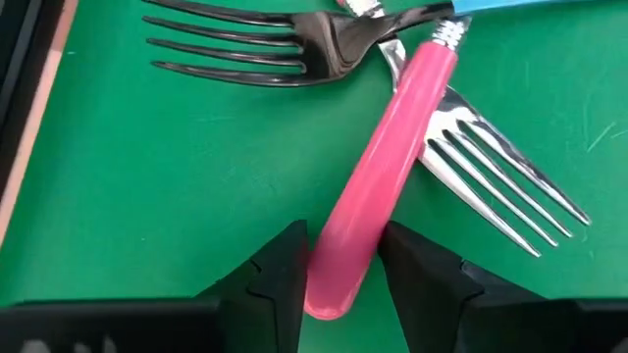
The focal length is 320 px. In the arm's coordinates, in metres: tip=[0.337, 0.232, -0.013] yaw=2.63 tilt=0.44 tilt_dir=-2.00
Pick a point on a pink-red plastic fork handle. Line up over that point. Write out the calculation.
Pink-red plastic fork handle: at (368, 197)
Where the gripper would land: (346, 234)
Error right in the image ~ 0.006 m
Error up in the image ~ 0.012 m
Image right, in the arm's axes = (cos(yaw), sin(yaw)) = (cos(2.63), sin(2.63)) = (-0.872, 0.490)
Image up, in the arm's axes = (-sin(yaw), cos(yaw)) = (-0.490, -0.872)
Move = error right * image right + error up * image up = 0.006 * (-0.872, 0.490) + 0.012 * (-0.490, -0.872) = (-0.011, -0.008) m
New position = tip + move = (0.337, 0.232) + (-0.011, -0.008) = (0.326, 0.224) m
Length of the move = sqrt((-0.011)**2 + (-0.008)**2) = 0.014 m
Lined up to begin with (within 0.02 m)? 0.014 < 0.02, so yes
